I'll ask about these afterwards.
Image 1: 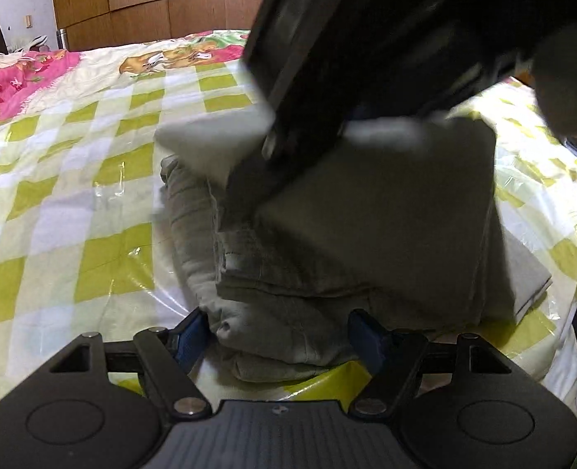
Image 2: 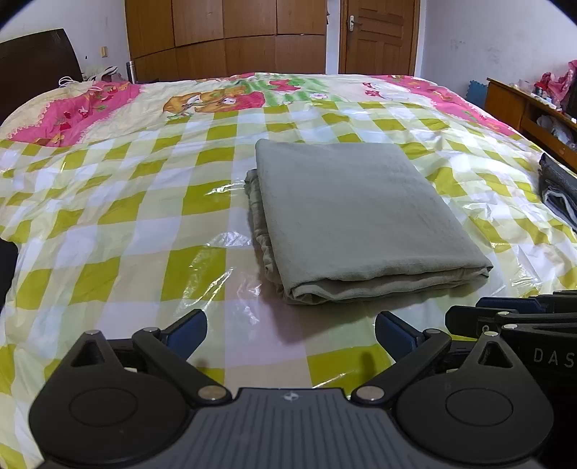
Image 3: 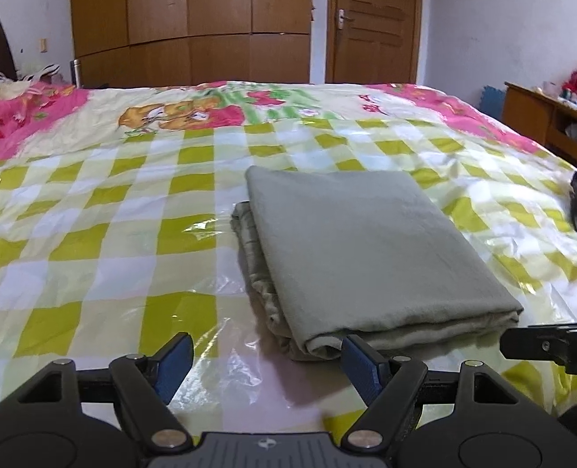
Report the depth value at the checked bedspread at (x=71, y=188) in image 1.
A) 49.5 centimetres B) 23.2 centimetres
B) 23.2 centimetres
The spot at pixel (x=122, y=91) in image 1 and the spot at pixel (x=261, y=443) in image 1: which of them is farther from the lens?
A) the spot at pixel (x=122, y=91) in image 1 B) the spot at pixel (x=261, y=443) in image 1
A) the spot at pixel (x=122, y=91) in image 1
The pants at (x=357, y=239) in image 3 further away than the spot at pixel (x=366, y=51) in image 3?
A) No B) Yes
A) No
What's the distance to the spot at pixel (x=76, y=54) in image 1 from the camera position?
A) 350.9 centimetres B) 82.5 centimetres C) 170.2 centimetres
B) 82.5 centimetres
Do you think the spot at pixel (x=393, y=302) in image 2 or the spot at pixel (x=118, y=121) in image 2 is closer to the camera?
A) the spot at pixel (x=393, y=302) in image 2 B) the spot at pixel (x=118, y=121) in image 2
A) the spot at pixel (x=393, y=302) in image 2
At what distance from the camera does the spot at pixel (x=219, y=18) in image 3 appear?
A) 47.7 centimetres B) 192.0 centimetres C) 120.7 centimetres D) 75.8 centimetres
B) 192.0 centimetres
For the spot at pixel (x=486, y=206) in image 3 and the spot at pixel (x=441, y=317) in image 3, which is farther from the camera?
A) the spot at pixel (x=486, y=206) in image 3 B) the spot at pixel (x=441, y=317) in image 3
A) the spot at pixel (x=486, y=206) in image 3
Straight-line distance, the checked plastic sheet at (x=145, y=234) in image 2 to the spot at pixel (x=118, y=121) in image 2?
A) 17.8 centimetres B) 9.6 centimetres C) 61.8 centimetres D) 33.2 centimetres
C) 61.8 centimetres
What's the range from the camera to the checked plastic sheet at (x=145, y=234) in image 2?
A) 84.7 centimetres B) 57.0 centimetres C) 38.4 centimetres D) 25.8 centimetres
D) 25.8 centimetres
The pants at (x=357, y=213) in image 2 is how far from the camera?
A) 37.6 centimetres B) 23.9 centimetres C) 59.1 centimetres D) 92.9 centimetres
B) 23.9 centimetres
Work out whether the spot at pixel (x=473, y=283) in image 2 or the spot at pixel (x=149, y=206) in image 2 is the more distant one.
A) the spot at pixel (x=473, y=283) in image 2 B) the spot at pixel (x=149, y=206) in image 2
B) the spot at pixel (x=149, y=206) in image 2
